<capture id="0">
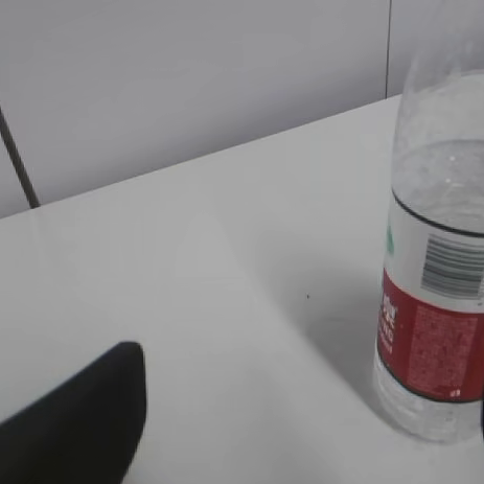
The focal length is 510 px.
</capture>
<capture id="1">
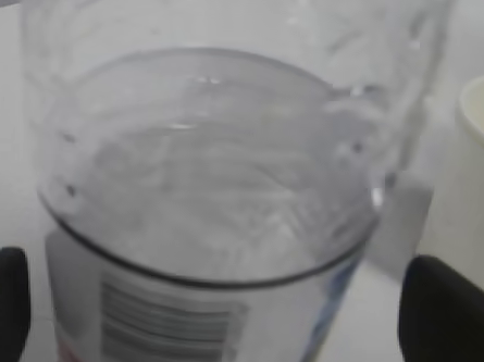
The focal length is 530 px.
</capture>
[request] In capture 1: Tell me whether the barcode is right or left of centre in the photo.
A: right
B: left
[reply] B: left
